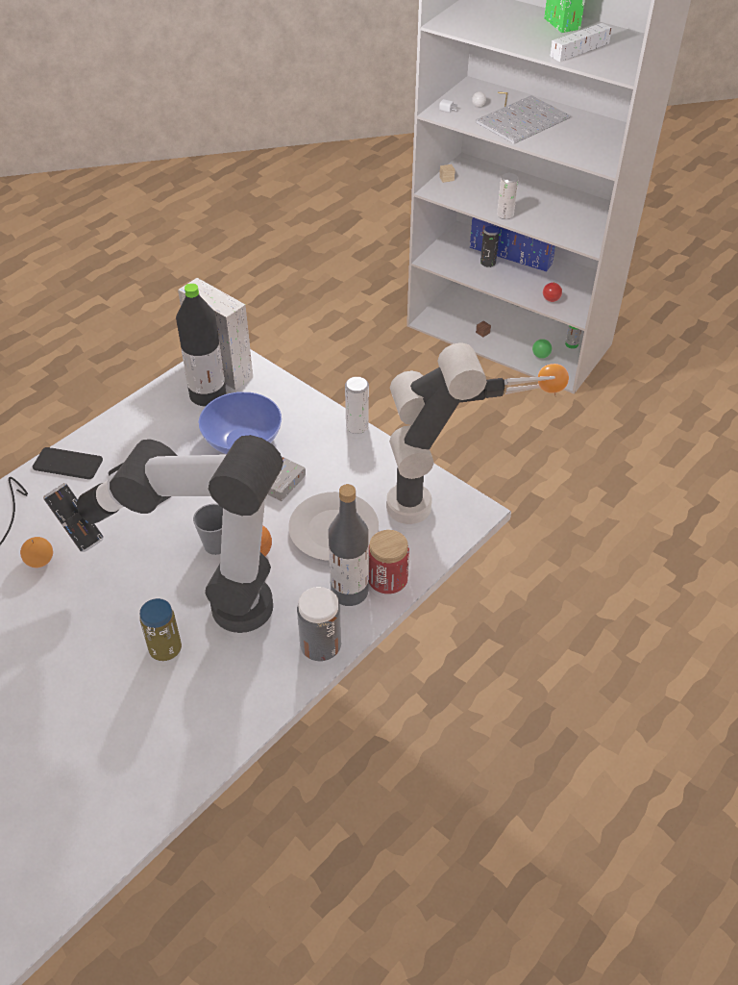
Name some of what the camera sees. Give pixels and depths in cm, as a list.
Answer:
- bottle [200, 348]: 227.9 cm
- cup [209, 527]: 212.0 cm

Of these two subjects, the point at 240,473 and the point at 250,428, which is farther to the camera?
the point at 250,428

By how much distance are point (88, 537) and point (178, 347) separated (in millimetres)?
1712

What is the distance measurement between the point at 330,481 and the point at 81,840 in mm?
907

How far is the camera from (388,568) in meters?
1.973

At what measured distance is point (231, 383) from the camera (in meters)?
2.439

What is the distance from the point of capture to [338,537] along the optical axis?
1879 mm

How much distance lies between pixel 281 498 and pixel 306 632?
0.417 meters

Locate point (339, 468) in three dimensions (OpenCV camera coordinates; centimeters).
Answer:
(-6.6, -5.3, 227.2)

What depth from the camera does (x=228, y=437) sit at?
2333mm

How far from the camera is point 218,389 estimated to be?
7.834 feet

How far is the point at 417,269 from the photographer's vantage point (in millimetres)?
3518

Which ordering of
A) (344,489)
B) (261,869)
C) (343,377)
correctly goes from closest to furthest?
(344,489), (261,869), (343,377)

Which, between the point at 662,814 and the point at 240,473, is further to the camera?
the point at 662,814

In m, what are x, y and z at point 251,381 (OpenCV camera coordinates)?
(-0.286, -0.270, 2.468)

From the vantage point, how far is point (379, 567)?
77.79 inches

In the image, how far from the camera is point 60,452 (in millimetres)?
2293

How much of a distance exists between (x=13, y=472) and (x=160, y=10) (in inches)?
98.91
